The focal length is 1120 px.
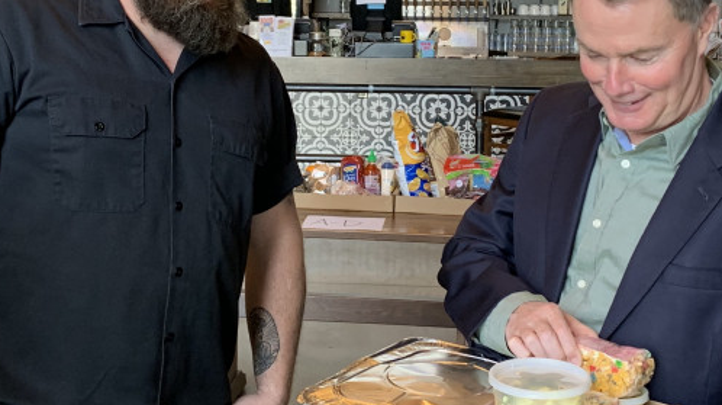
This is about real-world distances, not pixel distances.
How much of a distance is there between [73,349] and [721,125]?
104 centimetres

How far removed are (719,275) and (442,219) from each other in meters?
2.12

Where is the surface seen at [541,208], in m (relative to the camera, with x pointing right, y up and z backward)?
(0.29, -0.01, -1.81)

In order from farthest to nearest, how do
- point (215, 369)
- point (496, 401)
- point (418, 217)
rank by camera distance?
point (418, 217), point (215, 369), point (496, 401)

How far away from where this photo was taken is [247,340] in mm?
5016

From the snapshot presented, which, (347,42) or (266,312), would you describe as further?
(347,42)

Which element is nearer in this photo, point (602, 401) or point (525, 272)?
point (602, 401)

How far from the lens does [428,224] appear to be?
3.59 m

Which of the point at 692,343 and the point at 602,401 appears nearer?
the point at 602,401

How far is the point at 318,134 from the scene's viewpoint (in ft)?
22.8

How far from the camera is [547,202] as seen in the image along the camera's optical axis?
1798mm

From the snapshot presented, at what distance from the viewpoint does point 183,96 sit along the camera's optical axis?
5.94 feet

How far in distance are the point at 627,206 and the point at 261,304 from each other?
0.74 meters

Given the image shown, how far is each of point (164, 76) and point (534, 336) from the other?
72 centimetres

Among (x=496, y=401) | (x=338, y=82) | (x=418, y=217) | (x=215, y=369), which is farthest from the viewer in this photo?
(x=338, y=82)

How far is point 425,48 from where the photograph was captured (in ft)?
24.0

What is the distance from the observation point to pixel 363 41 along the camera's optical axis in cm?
725

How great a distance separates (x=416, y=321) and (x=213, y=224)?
1966 mm

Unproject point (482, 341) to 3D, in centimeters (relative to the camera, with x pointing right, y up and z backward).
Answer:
(19, -22, -174)

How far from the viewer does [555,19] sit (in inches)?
425

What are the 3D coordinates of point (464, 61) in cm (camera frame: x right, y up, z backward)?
(63, 85, -676)

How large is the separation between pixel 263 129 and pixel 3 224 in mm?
453

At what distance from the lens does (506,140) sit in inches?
277
